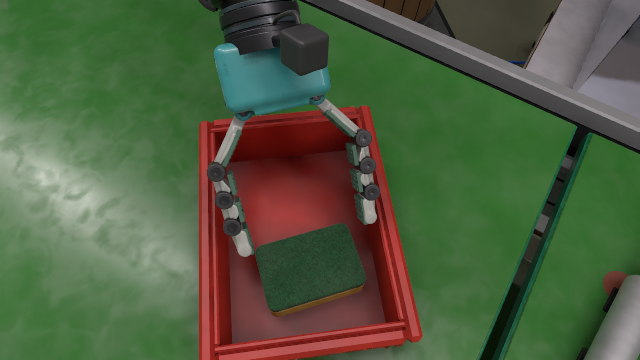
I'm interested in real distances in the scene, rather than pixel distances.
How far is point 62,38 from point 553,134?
2.152 ft

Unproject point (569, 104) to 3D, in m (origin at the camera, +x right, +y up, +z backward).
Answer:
(0.331, 0.100, -0.570)

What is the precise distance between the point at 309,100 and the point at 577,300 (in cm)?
33.5

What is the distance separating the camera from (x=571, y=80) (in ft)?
3.352

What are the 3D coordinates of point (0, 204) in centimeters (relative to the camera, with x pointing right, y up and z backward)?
(-35.0, -2.7, -47.0)

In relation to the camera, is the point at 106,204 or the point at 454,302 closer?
the point at 454,302

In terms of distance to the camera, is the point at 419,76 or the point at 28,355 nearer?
the point at 28,355

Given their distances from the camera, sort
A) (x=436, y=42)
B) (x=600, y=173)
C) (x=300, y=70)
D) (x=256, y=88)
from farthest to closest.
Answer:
(x=436, y=42), (x=600, y=173), (x=256, y=88), (x=300, y=70)

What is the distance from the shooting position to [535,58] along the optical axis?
105.3 centimetres

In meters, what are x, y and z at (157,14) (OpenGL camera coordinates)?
(-0.232, 0.236, -0.612)

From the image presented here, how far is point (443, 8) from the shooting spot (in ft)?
5.616

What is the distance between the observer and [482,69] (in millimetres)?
603

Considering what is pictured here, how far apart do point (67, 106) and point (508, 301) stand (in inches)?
33.33

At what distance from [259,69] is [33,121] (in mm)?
363

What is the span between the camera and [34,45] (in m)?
0.581

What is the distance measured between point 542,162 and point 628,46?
49.0 cm

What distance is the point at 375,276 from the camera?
0.434 m

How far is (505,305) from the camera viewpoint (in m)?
0.869

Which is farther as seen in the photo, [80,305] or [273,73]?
[80,305]

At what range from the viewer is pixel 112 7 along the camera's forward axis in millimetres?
618

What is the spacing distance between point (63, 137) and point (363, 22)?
17.47 inches

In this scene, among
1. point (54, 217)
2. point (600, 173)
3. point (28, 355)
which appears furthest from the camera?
point (600, 173)

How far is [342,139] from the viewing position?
0.480 m
